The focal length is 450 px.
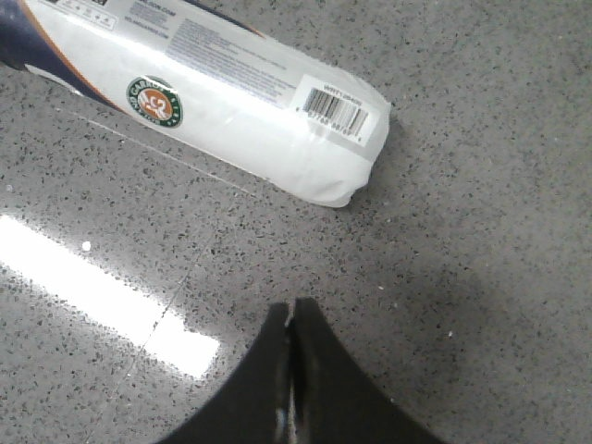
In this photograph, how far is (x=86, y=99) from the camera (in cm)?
28.8

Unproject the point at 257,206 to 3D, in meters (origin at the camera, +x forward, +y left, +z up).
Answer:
(0.291, 0.023, 0.003)

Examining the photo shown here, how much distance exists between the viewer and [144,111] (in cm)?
24.0

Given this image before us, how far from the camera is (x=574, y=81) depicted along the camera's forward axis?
326mm

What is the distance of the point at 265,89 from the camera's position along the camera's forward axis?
0.748 feet

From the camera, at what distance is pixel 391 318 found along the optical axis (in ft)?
0.954

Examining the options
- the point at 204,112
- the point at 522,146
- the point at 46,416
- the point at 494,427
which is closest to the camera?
the point at 204,112

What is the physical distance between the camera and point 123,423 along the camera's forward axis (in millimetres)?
267

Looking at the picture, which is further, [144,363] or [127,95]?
[144,363]

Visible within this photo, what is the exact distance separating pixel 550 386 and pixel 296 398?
0.864 ft

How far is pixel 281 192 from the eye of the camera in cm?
29.4

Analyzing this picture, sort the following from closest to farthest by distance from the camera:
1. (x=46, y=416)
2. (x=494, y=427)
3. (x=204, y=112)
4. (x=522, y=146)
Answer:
(x=204, y=112), (x=46, y=416), (x=494, y=427), (x=522, y=146)

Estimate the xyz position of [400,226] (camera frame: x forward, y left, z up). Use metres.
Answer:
(0.299, -0.070, -0.010)

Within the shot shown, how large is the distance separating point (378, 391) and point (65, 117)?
275 mm

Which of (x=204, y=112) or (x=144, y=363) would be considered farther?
(x=144, y=363)

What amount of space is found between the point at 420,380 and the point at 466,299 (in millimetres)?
60

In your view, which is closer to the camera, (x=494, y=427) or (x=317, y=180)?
(x=317, y=180)

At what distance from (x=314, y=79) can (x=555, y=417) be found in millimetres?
261

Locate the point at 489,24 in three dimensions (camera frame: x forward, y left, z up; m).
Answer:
(0.325, -0.139, 0.132)

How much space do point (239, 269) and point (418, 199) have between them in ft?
0.415

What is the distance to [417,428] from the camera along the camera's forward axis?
65mm

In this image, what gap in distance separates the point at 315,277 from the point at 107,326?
12.8 cm

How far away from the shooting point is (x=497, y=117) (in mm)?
316
